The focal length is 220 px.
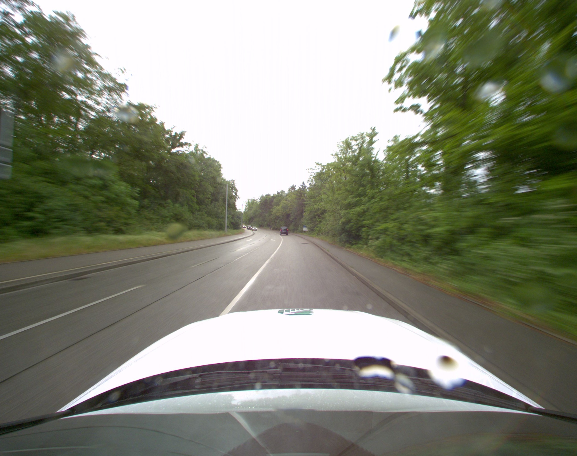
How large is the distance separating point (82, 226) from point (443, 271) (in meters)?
17.4

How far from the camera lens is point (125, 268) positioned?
8.45m

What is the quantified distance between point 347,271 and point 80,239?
1298 centimetres

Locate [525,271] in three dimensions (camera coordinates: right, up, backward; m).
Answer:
(4.01, -0.77, -3.72)

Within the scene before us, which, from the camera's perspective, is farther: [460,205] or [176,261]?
[176,261]

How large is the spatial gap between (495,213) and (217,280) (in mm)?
7491

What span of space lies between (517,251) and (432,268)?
1.81m

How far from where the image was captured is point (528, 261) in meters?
3.82

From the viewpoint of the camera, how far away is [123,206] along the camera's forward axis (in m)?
17.3

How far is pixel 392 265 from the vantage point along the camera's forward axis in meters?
7.58

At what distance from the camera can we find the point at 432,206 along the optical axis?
6548 mm

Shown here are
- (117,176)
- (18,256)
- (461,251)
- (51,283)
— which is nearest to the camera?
(461,251)

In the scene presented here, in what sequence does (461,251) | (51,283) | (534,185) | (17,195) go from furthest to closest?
1. (17,195)
2. (51,283)
3. (461,251)
4. (534,185)

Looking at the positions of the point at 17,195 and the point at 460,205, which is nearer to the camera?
the point at 460,205

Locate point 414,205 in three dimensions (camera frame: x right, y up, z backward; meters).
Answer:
(4.66, 0.80, -8.27)

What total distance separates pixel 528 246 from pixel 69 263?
13.6 metres

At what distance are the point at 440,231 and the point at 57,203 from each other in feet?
52.4

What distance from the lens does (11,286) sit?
5408mm

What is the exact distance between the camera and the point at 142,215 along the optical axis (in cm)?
2078

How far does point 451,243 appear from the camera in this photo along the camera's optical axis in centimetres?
604

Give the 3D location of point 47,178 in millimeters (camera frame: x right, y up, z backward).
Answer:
(-14362, 2816, -12671)

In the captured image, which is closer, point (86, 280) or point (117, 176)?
point (86, 280)

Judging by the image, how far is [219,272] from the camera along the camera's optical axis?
7.56 meters
